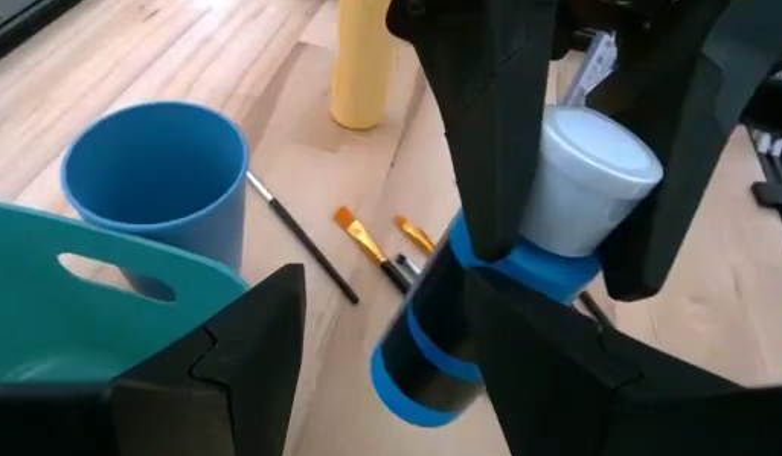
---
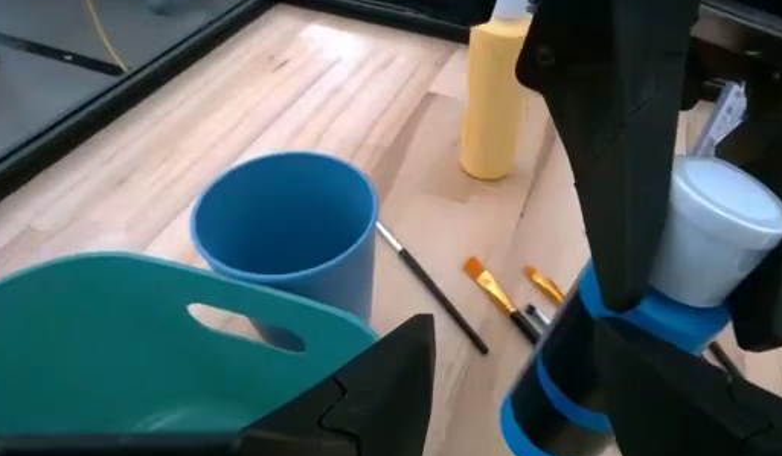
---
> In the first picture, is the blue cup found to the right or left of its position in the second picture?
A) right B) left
B
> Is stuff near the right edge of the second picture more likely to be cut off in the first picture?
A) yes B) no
B
